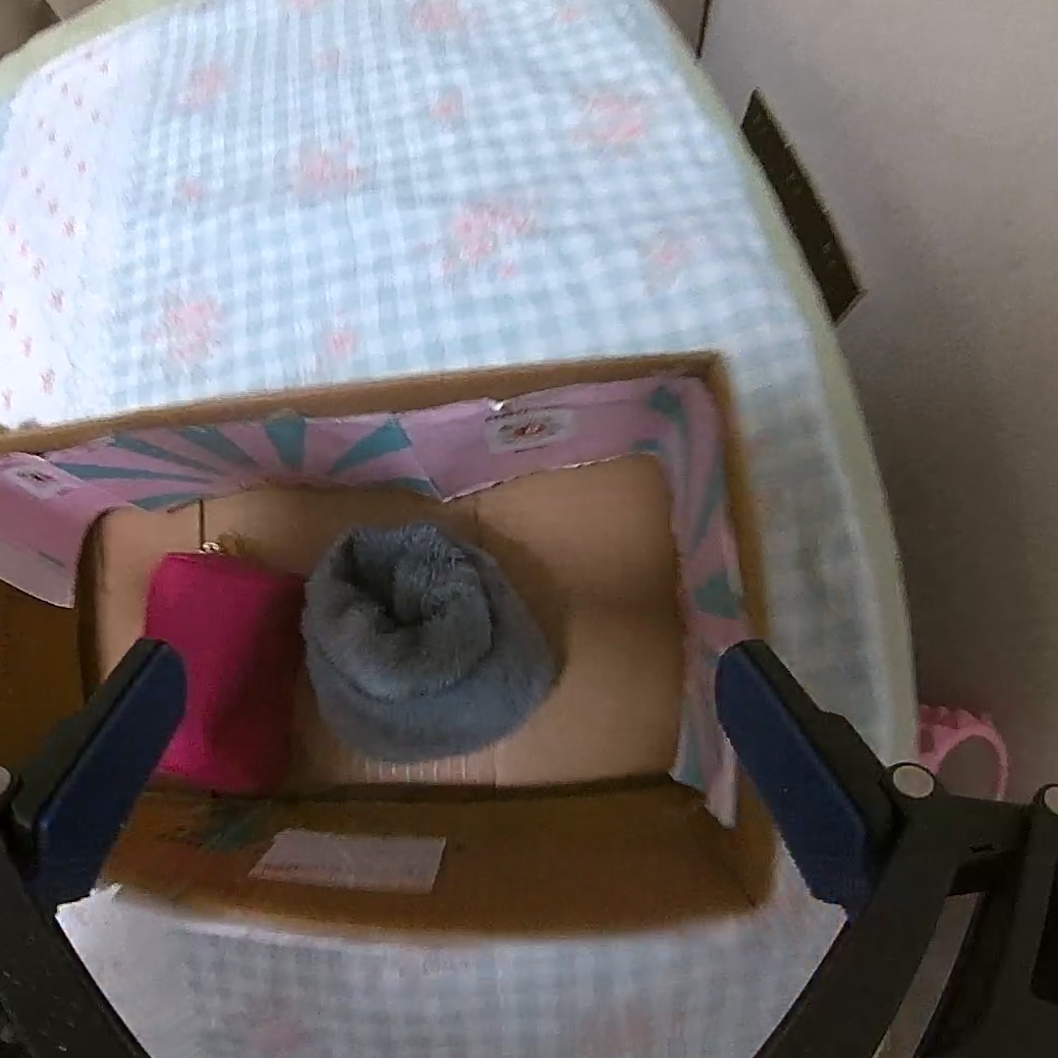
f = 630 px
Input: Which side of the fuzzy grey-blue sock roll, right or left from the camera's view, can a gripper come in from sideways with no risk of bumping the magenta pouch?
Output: Right.
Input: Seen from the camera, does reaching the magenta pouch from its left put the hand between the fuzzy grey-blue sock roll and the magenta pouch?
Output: No.
